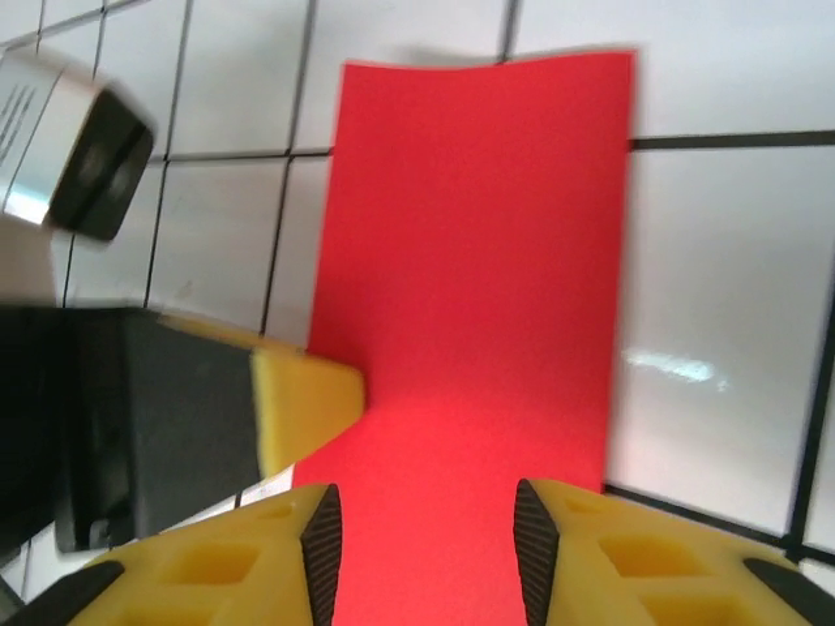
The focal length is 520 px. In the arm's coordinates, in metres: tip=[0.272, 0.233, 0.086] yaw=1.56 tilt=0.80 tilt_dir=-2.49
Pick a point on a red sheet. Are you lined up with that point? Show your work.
Red sheet: pixel (467, 283)
Spot straight below the gripper: (561, 459)
Offset right in the image ≈ -0.028 m
Offset up in the image ≈ 0.057 m
Image right, in the arm's axes = (cos(yaw), sin(yaw)) = (cos(1.56), sin(1.56)) = (0.011, 1.000)
Image up, in the arm's axes = (-sin(yaw), cos(yaw)) = (-1.000, 0.011)
Move = offset right × image right + offset up × image up = -0.028 × (0.011, 1.000) + 0.057 × (-1.000, 0.011) = (-0.057, -0.027) m
Goal = tip + move = (0.272, 0.233) + (-0.057, -0.027) = (0.215, 0.206) m
Length of the move = √((-0.057)² + (-0.027)²) = 0.063 m
Lined up (within 0.02 m)? 0.063 ≥ 0.02, so no
